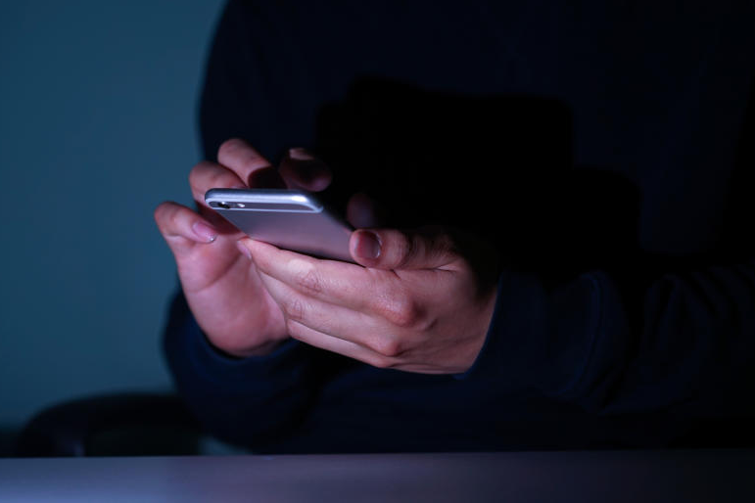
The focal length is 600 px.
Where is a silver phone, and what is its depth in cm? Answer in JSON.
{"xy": [284, 219], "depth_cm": 33.5}
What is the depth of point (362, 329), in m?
0.414
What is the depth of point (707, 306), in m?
0.471
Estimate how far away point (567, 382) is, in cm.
43.7
